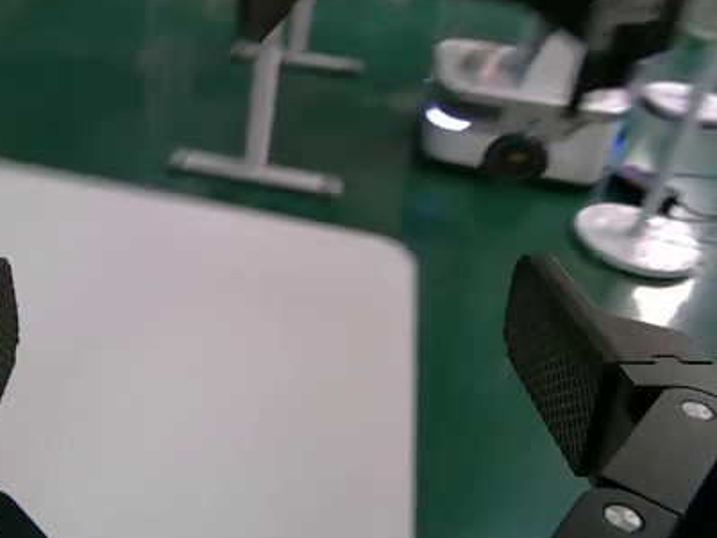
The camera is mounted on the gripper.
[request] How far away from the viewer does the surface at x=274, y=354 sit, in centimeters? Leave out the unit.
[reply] 72.1
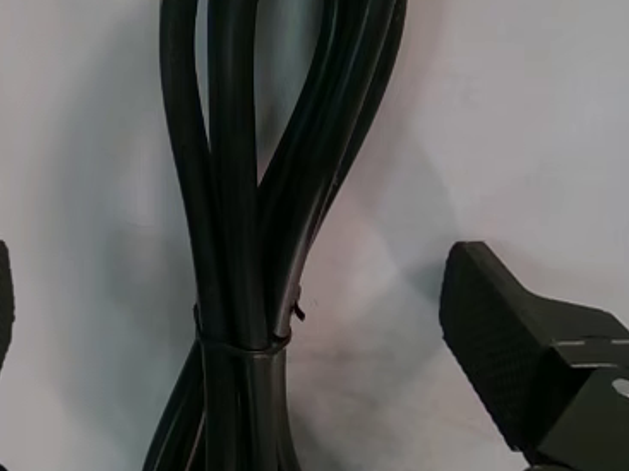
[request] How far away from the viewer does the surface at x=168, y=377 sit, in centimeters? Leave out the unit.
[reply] 19.2
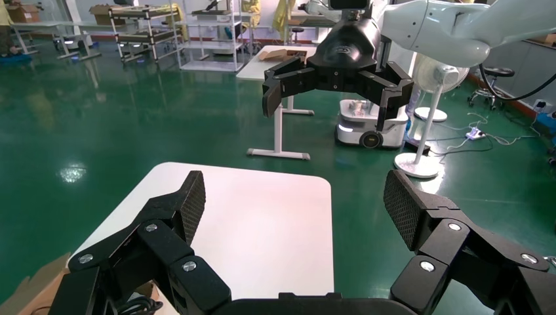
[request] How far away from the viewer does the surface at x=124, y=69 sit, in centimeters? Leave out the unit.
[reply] 442.9
